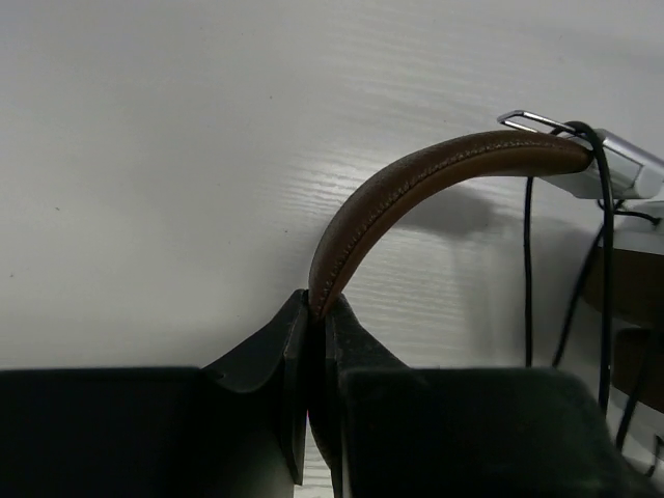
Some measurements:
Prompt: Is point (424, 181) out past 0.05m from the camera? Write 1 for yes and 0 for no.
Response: 1

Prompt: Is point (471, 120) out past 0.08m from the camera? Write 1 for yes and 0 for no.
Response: 1

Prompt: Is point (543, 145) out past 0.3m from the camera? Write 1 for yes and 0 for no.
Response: 0

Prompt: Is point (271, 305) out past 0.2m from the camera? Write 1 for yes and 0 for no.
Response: 0

